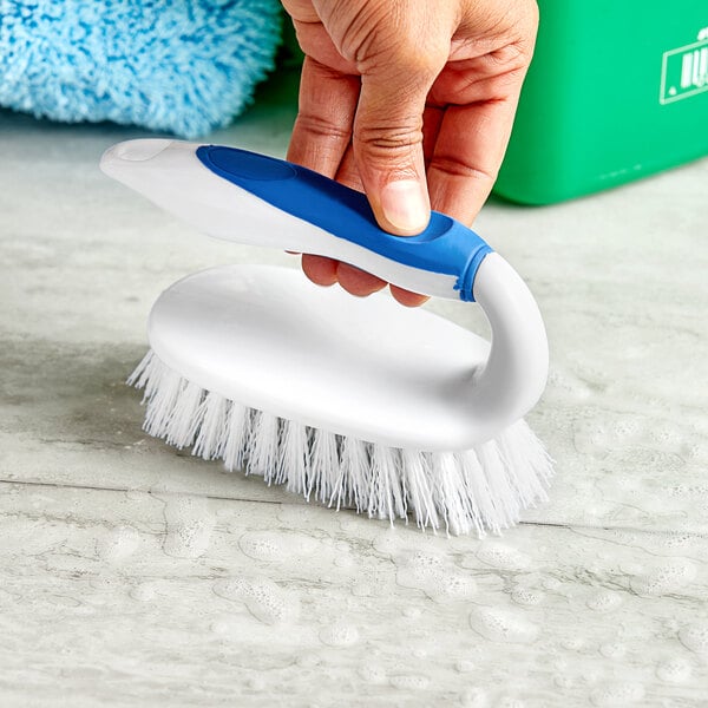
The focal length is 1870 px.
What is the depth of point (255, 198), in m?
0.589
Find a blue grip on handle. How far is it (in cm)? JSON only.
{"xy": [351, 214], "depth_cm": 58.2}
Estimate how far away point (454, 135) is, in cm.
66.8
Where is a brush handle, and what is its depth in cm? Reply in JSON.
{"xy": [348, 238], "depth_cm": 58.2}
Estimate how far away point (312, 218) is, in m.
0.584
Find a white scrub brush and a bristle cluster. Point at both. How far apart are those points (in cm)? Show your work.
White scrub brush: pixel (339, 348), depth ≈ 62.3 cm
Bristle cluster: pixel (352, 461), depth ≈ 61.9 cm
Difference in the image plane ≈ 3.8 cm
Depth difference = 62.3 - 61.9 = 0.4 cm
Straight-line distance = sqrt(difference in the image plane^2 + depth difference^2) = sqrt(3.8^2 + 0.4^2) = 3.8 cm
